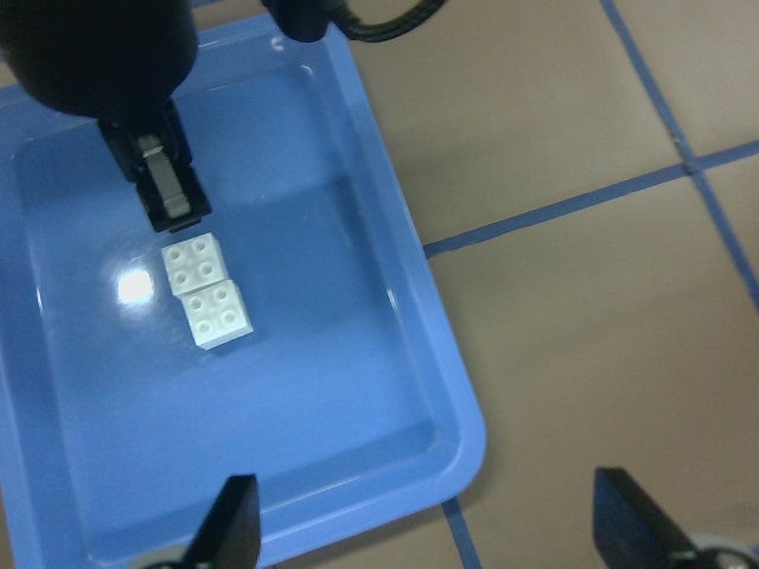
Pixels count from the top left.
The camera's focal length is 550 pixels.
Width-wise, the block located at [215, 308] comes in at 1.3 inches.
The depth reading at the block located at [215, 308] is 13.1 inches.
